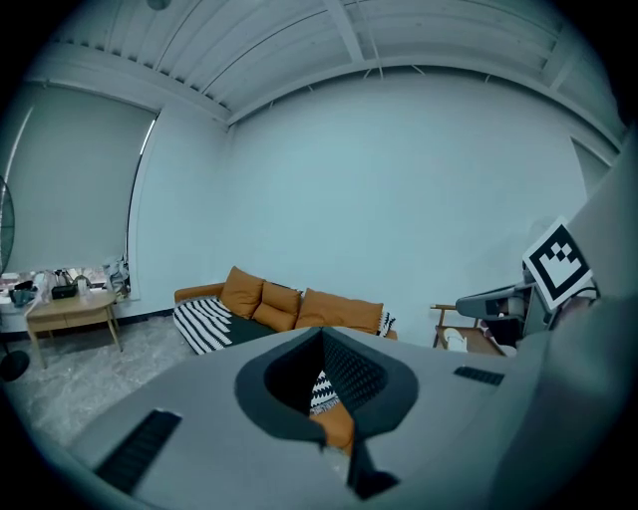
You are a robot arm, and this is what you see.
Report the depth value at the surface at 246,360. Round it. -> Approximately 6 cm.
Find the distance between the surface at 414,199 and the camera. Round it. -> Approximately 83 cm.
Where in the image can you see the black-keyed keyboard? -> Not visible.
Not the pixel distance, the real one: how far is the surface at 402,237 from the sofa located at 339,312? Round it. -> Approximately 60 cm.
